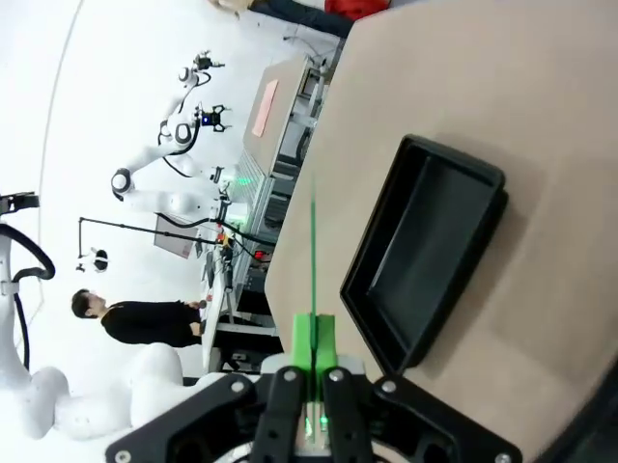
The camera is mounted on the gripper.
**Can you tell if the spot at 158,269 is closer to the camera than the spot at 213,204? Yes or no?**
no

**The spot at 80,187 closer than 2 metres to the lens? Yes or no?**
no

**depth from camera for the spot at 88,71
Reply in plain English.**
I'd say 2.39 metres.

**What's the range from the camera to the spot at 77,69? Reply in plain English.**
I'd say 2.35 metres.

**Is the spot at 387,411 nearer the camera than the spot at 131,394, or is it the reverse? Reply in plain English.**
The spot at 387,411, I think.

